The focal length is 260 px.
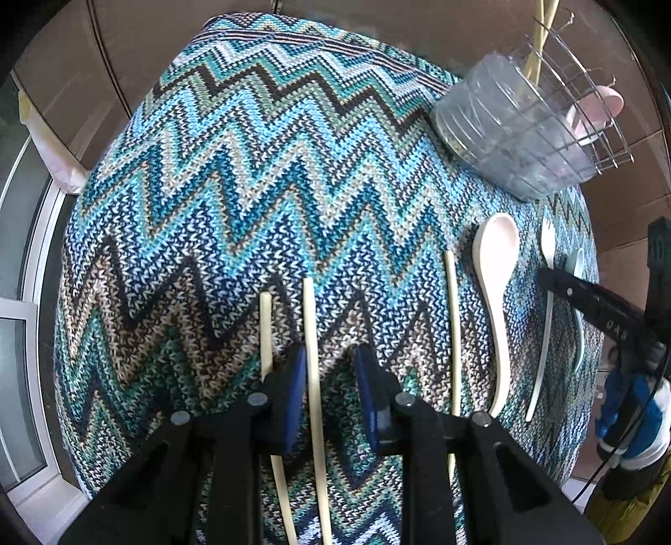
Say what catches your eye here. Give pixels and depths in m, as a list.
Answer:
- zigzag knitted cloth [260,176]: 0.134 m
- pale chopstick [312,360]: 0.127 m
- white spoon [496,285]: 0.158 m

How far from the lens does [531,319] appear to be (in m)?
0.182

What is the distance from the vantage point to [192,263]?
0.377 feet

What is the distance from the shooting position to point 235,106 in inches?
5.33

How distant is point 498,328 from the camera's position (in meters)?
0.156

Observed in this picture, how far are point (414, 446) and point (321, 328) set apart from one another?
0.271ft

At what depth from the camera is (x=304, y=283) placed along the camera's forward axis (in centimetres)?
13.3

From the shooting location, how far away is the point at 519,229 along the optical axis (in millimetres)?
192

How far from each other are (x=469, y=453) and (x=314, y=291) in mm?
103

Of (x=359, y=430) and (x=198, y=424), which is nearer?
(x=198, y=424)

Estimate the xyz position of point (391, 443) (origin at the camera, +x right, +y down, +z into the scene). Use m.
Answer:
(0.018, 0.049, 0.066)

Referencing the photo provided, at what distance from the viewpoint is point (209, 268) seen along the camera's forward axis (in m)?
0.118

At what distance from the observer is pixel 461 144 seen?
165 mm

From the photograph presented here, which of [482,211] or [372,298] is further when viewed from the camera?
[482,211]

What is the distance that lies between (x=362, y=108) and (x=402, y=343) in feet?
0.555

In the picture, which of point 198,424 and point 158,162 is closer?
point 198,424

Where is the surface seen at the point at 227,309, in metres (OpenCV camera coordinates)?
(-0.052, 0.014, 0.119)

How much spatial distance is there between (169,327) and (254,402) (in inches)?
2.48
